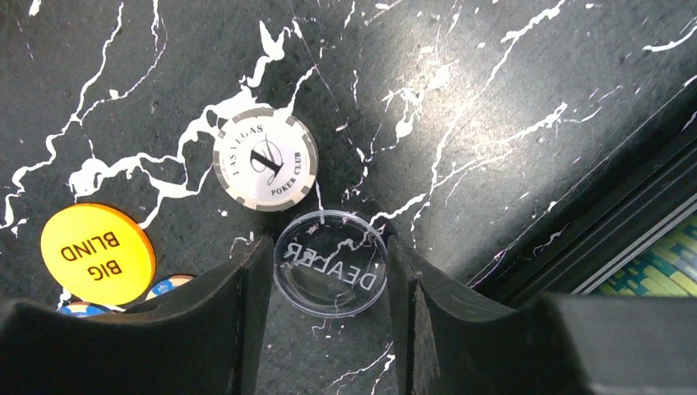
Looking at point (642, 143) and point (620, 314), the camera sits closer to point (620, 314).
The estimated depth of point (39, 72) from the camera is 13.4 centimetres.
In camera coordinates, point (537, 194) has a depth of 14.3 centimetres.
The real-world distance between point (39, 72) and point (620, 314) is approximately 18.5 centimetres.
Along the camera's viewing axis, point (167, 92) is 13.5 centimetres out.
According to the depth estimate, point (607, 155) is 13.7 centimetres from the camera.
